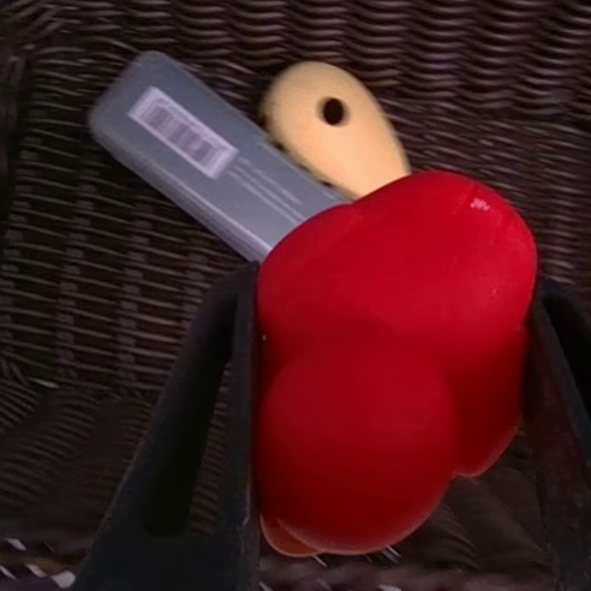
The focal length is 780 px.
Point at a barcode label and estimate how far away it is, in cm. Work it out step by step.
Location: (161, 114)
Edges: (139, 98), (225, 165)
Apparent span = √((225 − 139)² + (165 − 98)²) = 109 px
Real span ≈ 3.8 cm
Depth = focal length × real span ÷ apparent span = 780 × 3.8 ÷ 109 = 27.2 cm
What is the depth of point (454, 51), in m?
0.274
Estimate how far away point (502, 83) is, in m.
0.287
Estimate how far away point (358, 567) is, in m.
0.178
